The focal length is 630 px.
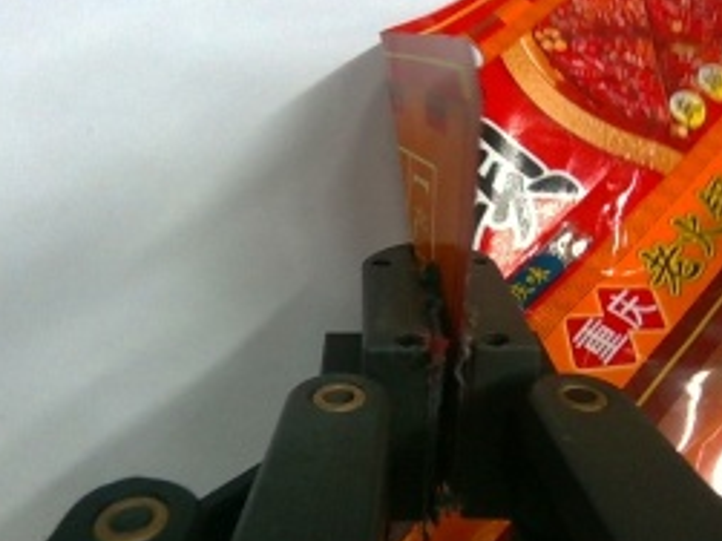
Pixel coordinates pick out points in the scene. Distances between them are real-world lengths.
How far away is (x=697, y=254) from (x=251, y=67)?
0.321ft

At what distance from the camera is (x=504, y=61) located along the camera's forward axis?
14.0cm

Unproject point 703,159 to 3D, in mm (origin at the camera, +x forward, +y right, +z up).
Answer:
(141, 78, 25)

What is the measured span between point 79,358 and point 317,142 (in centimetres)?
5.8

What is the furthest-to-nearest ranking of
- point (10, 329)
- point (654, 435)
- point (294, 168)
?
1. point (294, 168)
2. point (10, 329)
3. point (654, 435)

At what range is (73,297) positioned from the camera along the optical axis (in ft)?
0.333

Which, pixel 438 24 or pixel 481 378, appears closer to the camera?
pixel 481 378

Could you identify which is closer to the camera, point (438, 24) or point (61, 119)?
point (61, 119)

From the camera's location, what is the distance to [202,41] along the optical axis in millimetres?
126

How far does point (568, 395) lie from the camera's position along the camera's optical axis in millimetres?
70

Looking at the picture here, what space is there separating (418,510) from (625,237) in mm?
79

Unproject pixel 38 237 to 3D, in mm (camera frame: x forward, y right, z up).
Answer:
(104, -54, 5)

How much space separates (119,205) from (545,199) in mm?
82

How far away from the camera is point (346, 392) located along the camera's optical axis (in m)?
0.071

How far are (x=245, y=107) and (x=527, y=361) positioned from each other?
3.03 inches

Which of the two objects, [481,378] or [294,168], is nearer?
[481,378]

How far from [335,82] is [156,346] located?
0.212 ft

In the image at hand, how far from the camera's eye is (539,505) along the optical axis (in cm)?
6.8

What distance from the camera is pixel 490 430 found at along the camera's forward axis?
0.075 metres

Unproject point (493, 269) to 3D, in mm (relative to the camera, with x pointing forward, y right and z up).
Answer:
(97, 21, 0)

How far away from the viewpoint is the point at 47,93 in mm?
115

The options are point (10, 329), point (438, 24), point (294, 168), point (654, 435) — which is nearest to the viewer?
point (654, 435)

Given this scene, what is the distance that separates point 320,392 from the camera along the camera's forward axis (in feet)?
0.232
